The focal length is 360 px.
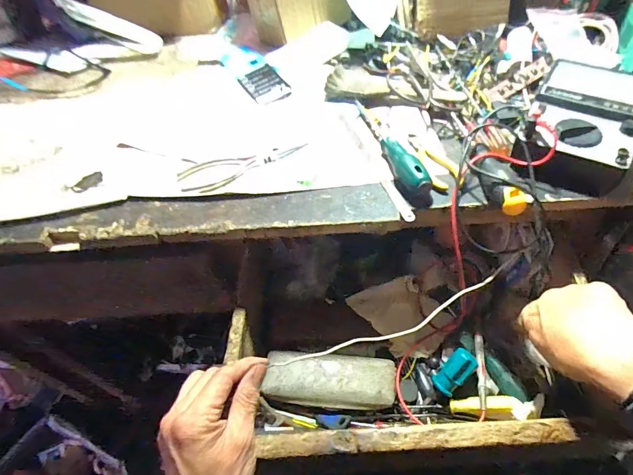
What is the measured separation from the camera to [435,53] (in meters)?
0.544

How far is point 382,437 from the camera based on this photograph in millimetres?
312

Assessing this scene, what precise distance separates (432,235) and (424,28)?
335 millimetres

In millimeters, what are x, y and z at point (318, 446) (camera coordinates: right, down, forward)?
(4, 183, 320)

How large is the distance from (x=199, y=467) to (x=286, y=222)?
218 mm

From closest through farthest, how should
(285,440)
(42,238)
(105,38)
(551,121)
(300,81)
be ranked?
(285,440)
(551,121)
(42,238)
(300,81)
(105,38)

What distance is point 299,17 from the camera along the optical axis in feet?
1.929

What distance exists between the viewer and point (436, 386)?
397 mm

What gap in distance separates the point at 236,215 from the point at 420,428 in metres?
0.271

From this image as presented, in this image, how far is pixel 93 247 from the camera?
1.344 feet

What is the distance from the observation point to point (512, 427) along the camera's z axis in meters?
0.299

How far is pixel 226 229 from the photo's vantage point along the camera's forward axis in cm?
38.3

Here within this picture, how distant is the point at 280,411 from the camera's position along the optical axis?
41.6 centimetres

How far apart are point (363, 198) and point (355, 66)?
1.046 feet

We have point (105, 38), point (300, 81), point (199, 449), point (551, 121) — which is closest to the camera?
point (199, 449)

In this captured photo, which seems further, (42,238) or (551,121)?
(42,238)

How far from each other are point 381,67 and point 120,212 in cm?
41.8

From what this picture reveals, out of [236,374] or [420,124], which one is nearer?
[236,374]

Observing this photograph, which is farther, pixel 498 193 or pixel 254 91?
pixel 254 91

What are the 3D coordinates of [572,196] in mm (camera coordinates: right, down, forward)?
(264, -42, 348)

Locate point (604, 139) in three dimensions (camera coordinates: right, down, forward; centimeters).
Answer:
(29.4, -10.0, 34.1)

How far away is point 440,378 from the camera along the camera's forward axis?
39.8cm

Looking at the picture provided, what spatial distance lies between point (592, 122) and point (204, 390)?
458mm
